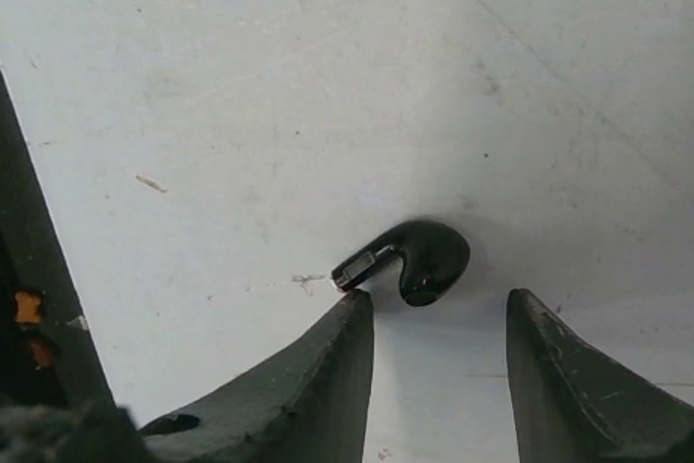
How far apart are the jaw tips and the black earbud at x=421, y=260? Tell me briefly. 13 millimeters away.
